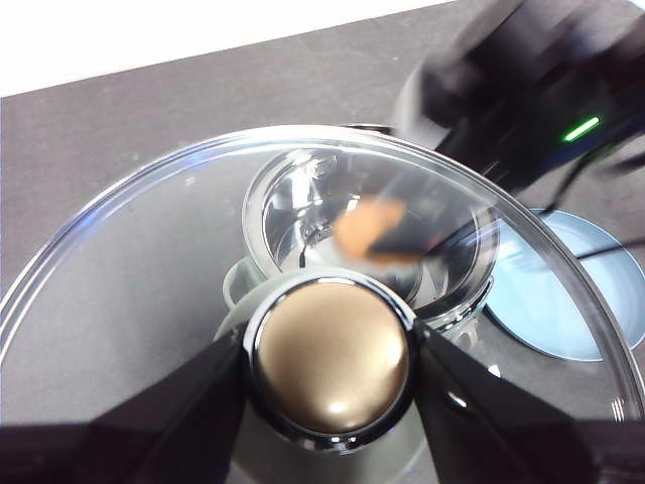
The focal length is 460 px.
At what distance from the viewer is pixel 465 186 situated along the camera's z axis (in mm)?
208

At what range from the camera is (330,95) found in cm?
73.9

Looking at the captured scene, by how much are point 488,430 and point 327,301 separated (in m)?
0.047

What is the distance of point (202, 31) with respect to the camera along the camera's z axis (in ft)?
2.508

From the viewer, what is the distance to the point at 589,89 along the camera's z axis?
10.59 inches

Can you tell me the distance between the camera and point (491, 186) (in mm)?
202

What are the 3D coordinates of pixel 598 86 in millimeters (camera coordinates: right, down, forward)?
(157, -91, 268)

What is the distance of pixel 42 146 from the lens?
64.9 cm

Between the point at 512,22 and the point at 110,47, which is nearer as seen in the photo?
the point at 512,22

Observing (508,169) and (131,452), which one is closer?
(131,452)

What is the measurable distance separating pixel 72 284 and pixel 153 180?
41.0 cm

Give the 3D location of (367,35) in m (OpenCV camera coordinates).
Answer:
(0.069, -0.381, 0.847)

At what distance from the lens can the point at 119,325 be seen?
0.494 metres

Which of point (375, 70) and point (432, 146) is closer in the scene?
point (432, 146)

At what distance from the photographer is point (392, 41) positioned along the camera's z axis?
838mm

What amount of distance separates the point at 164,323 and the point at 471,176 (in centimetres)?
39.8

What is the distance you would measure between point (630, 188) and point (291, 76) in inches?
21.24
